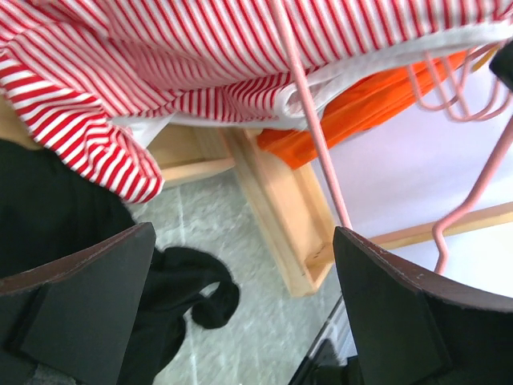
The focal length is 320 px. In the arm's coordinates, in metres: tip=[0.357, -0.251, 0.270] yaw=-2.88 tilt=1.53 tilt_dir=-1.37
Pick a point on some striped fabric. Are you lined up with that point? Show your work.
Striped fabric: at (84, 62)
Spot straight below the gripper: (31, 313)
Gap right in the picture ≈ -0.074 m, after correcting for the viewing angle (in raw pixels, the point is right of the landing spot)
Gap up in the picture ≈ 0.180 m
Picture right, in the arm's axes = (cos(yaw), sin(yaw)) = (cos(-2.88), sin(-2.88)) = (-0.966, -0.259)
Picture up, in the arm's axes = (-sin(yaw), cos(yaw)) = (0.259, -0.966)
Move = gap right × picture right + gap up × picture up = -0.074 × (-0.966, -0.259) + 0.180 × (0.259, -0.966) = (0.118, -0.155) m
Goal = tip + move = (0.357, -0.251) + (0.118, -0.155) = (0.475, -0.406) m
Distance to move = √(0.118² + (-0.155)²) = 0.195 m
Lined up (within 0.02 m)? 0.195 ≥ 0.02, so no
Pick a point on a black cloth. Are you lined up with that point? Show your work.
Black cloth: at (56, 214)
Spot straight below the gripper: (31, 313)
Gap right in the picture ≈ -0.030 m, after correcting for the viewing angle (in raw pixels, the point is right of the landing spot)
Gap up in the picture ≈ 0.065 m
Picture right, in the arm's axes = (cos(yaw), sin(yaw)) = (cos(-2.88), sin(-2.88)) = (-0.966, -0.259)
Picture up, in the arm's axes = (-sin(yaw), cos(yaw)) = (0.259, -0.966)
Move = gap right × picture right + gap up × picture up = -0.030 × (-0.966, -0.259) + 0.065 × (0.259, -0.966) = (0.046, -0.055) m
Goal = tip + move = (0.357, -0.251) + (0.046, -0.055) = (0.403, -0.306) m
Distance to move = √(0.046² + (-0.055)²) = 0.072 m
Lined up (within 0.02 m)? 0.072 ≥ 0.02, so no
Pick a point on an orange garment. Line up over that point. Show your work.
Orange garment: at (383, 94)
Spot straight below the gripper: (31, 313)
Gap right in the picture ≈ 0.182 m
Gap up in the picture ≈ 0.247 m
Picture right, in the arm's axes = (cos(yaw), sin(yaw)) = (cos(-2.88), sin(-2.88)) = (-0.966, -0.259)
Picture up, in the arm's axes = (-sin(yaw), cos(yaw)) = (0.259, -0.966)
Move = gap right × picture right + gap up × picture up = 0.182 × (-0.966, -0.259) + 0.247 × (0.259, -0.966) = (-0.112, -0.286) m
Goal = tip + move = (0.357, -0.251) + (-0.112, -0.286) = (0.245, -0.537) m
Distance to move = √((-0.112)² + (-0.286)²) = 0.307 m
Lined up before moving (within 0.02 m)? 0.307 ≥ 0.02, so no
